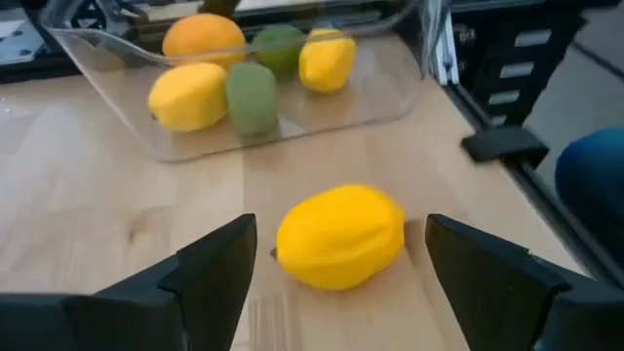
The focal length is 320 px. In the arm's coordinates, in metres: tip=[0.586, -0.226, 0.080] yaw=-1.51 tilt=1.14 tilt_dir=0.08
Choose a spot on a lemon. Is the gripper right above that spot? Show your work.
Lemon: at (341, 237)
Where the gripper would land: (339, 322)
Offset right in the image ≈ 0.001 m
Offset up in the image ≈ 0.024 m
Image right, in the arm's axes = (cos(yaw), sin(yaw)) = (cos(-1.51), sin(-1.51)) = (0.061, -0.998)
Image up, in the arm's axes = (-sin(yaw), cos(yaw)) = (0.998, 0.061)
Move = offset right × image right + offset up × image up = 0.001 × (0.061, -0.998) + 0.024 × (0.998, 0.061) = (0.024, 0.000) m
Goal = tip + move = (0.586, -0.226) + (0.024, 0.000) = (0.610, -0.226) m
Length of the move = √(0.024² + 0.000²) = 0.024 m
Lined up (within 0.02 m)? 0.024 ≥ 0.02, so no
